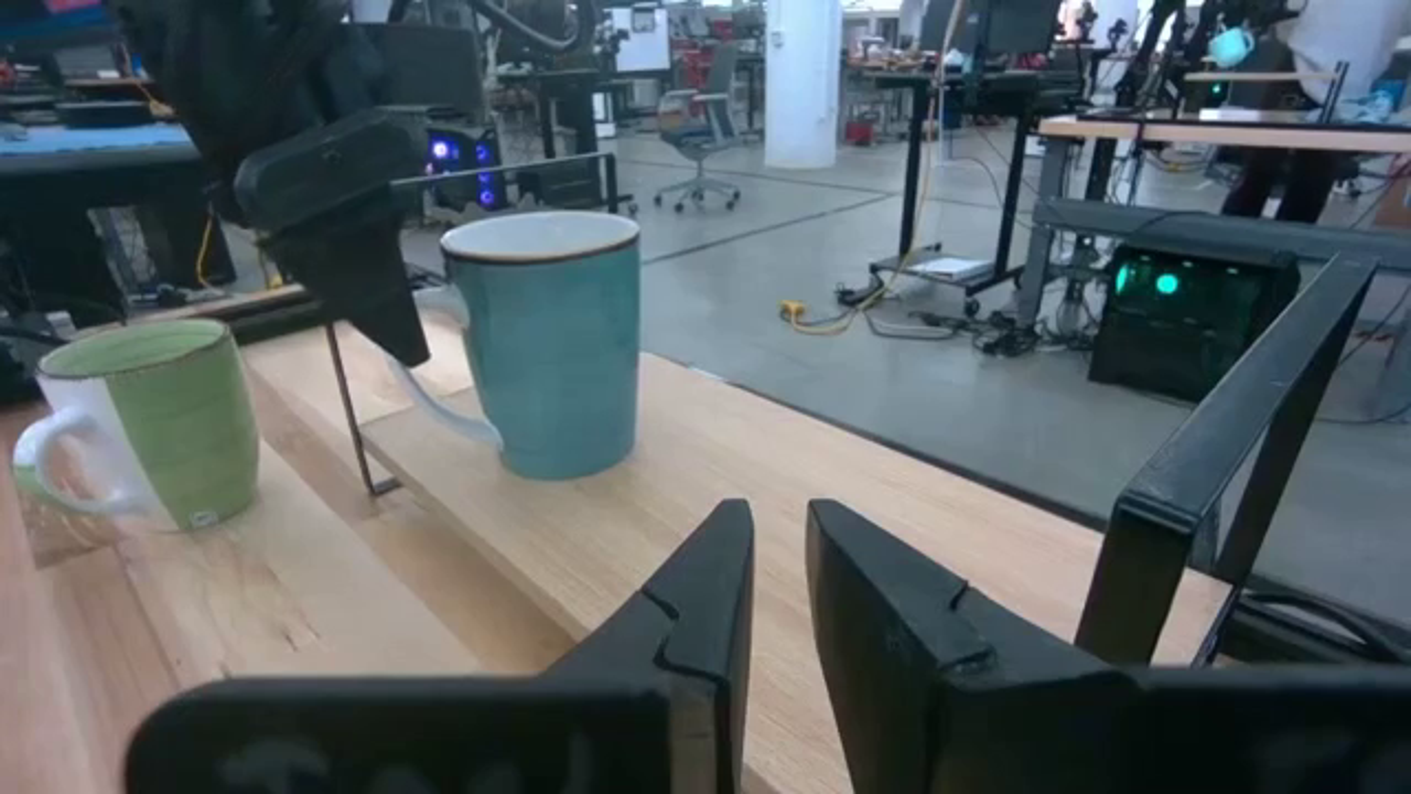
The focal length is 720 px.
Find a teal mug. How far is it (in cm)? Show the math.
Pixel: (541, 298)
Opposite edges: (513, 470), (519, 214)
Apparent size = sqrt((519 - 513)^2 + (470 - 214)^2) = 256 px
Actual size: about 12.9 cm
Distance from the camera = focal length * actual size / apparent size = 720 * 12.9 / 256 = 36.3 cm
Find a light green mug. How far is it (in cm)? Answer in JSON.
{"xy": [144, 382], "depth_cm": 35.3}
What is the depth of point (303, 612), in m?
0.34
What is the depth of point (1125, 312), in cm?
238.3
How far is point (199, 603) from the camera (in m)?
0.34
